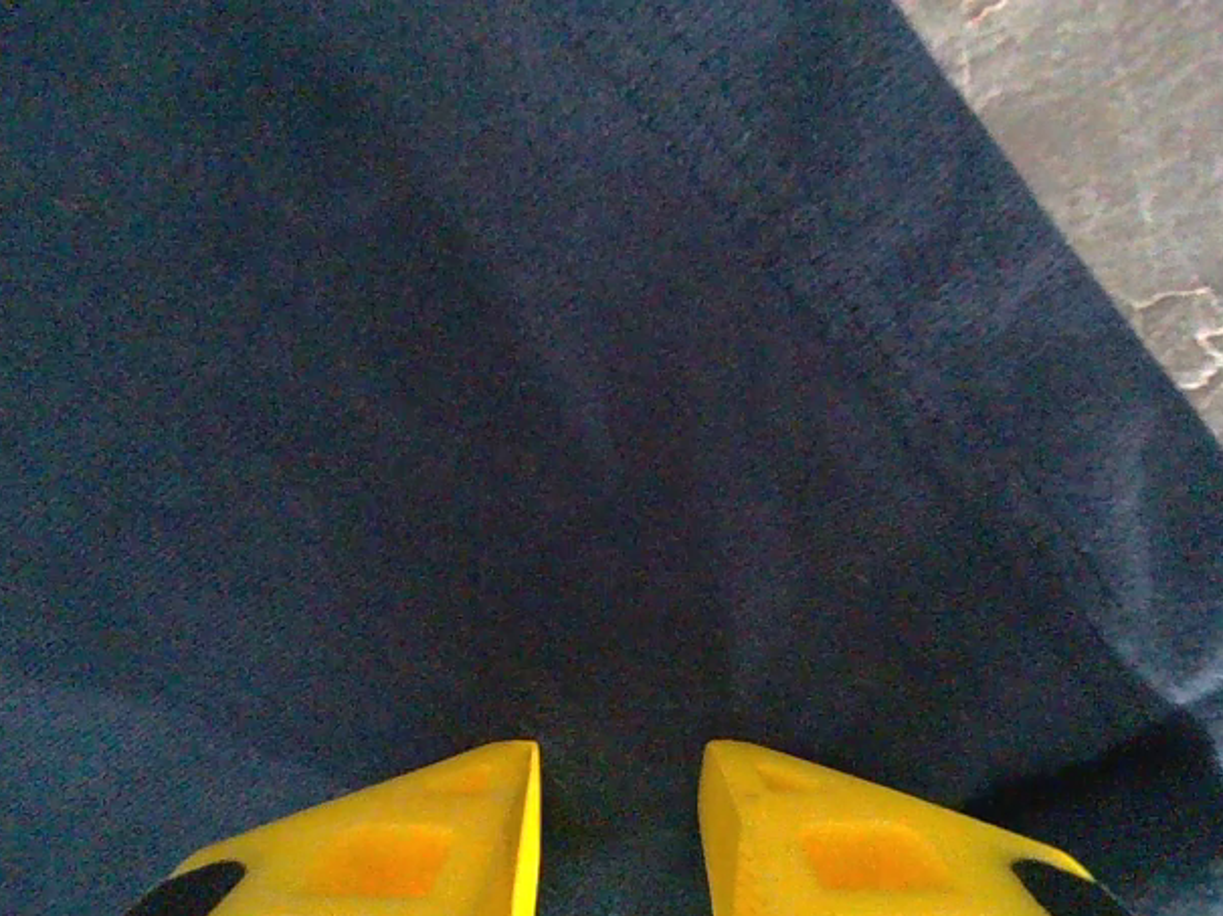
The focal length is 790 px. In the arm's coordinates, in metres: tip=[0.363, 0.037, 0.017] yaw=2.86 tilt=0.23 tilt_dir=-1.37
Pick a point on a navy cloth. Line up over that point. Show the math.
Navy cloth: at (613, 383)
Going straight down, the gripper lands at: (629, 768)
Error right in the image ≈ -0.001 m
Error up in the image ≈ 0.047 m
Image right, in the arm's axes = (cos(yaw), sin(yaw)) = (cos(2.86), sin(2.86)) = (-0.961, 0.278)
Image up, in the arm's axes = (-sin(yaw), cos(yaw)) = (-0.278, -0.961)
Move = error right × image right + error up × image up = -0.001 × (-0.961, 0.278) + 0.047 × (-0.278, -0.961) = (-0.012, -0.045) m
Goal = tip + move = (0.363, 0.037) + (-0.012, -0.045) = (0.351, -0.008) m
Distance to move = √((-0.012)² + (-0.045)²) = 0.047 m
Lined up before the move (within 0.02 m)? 0.047 ≥ 0.02, so no
